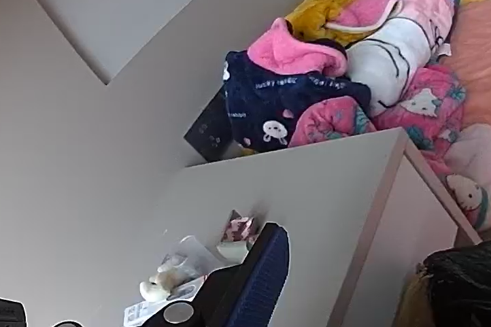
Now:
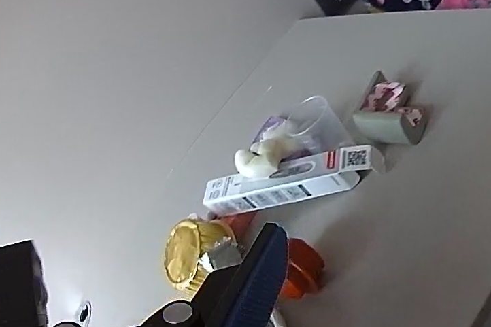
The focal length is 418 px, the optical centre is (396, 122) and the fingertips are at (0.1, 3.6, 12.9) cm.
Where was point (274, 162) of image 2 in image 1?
[167, 288]
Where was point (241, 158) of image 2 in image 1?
[144, 288]
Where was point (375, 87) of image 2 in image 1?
[231, 222]
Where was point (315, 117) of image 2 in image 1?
[191, 252]
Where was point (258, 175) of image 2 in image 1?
[158, 300]
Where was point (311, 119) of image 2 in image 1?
[189, 253]
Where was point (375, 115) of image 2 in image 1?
[232, 244]
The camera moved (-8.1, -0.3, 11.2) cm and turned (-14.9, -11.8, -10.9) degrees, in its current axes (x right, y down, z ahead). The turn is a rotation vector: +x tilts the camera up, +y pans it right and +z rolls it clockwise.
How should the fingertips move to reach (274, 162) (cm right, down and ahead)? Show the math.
Match in image 1: (167, 288)
Lens distortion: too large to triangulate
Depth ≈ 33.2 cm
Right of the camera ≈ -10.0 cm
Down from the camera ≈ 3.2 cm
From the fingertips = (right, down, depth) - fingertips = (-10.0, 3.2, 33.2) - (0.1, 3.6, 12.9) = (-10.1, -0.4, 20.3) cm
Between the fingers? no
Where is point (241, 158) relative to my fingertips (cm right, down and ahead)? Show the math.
Match in image 1: (144, 288)
Lens distortion: too large to triangulate
Depth ≈ 33.4 cm
Right of the camera ≈ -13.1 cm
Down from the camera ≈ 3.0 cm
From the fingertips = (right, down, depth) - fingertips = (-13.1, 3.0, 33.4) - (0.1, 3.6, 12.9) = (-13.2, -0.6, 20.5) cm
Between the fingers? no
